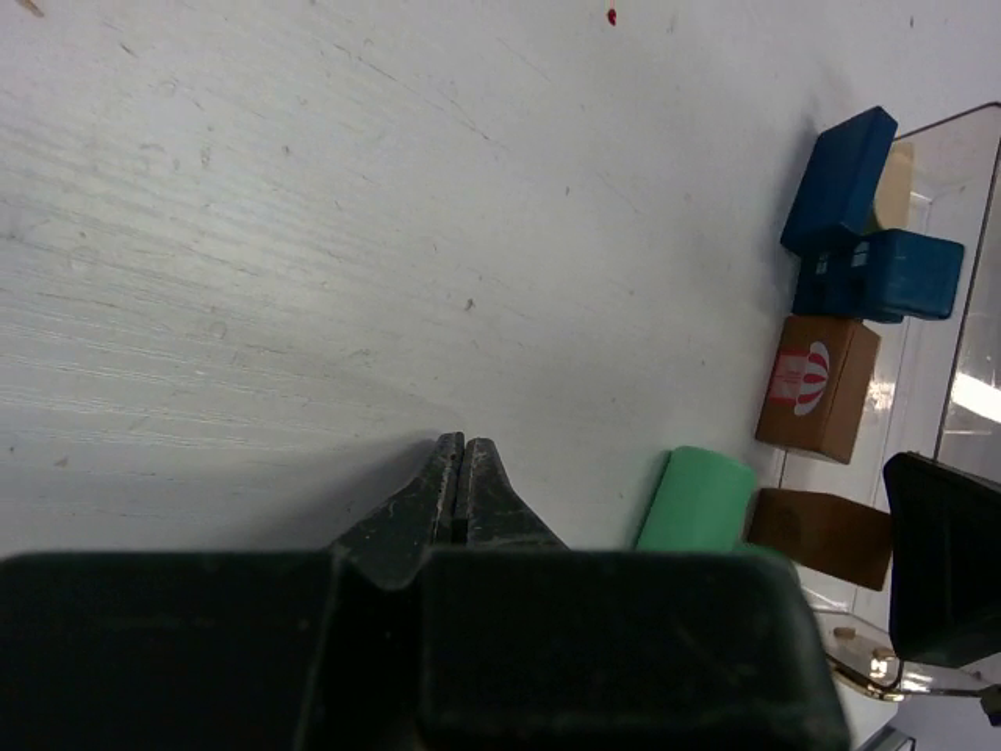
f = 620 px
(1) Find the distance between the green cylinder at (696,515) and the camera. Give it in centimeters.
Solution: about 20.8 cm
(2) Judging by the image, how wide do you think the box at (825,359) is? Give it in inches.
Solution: about 1.7 in
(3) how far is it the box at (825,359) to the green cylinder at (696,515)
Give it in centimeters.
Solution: about 10.3 cm
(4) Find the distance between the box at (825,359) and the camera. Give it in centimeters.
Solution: about 25.7 cm
